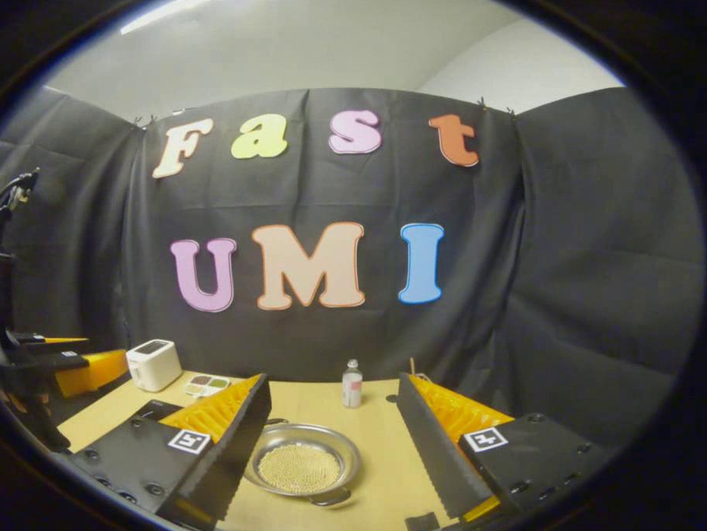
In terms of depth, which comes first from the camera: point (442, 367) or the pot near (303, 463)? The pot near (303, 463), I think.
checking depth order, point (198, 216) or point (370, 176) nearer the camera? Point (198, 216) is nearer the lens.
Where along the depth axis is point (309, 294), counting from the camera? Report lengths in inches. Somewhere near 32.2 inches.
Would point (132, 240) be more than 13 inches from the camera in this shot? Yes.
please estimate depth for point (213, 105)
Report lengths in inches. The camera is 25.7 inches from point (213, 105).
